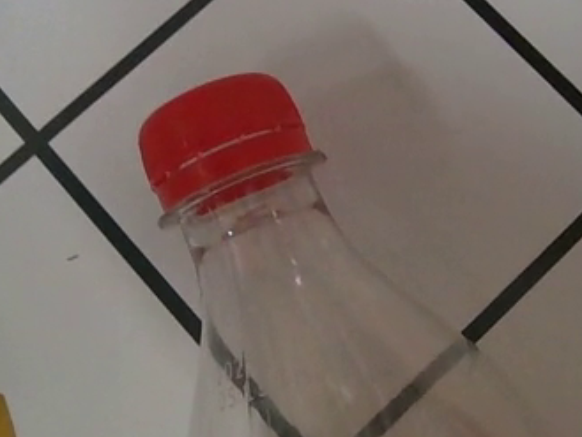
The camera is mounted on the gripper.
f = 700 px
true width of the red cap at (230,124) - 0.017 m.
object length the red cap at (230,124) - 0.030 m.
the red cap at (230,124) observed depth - 0.122 m.
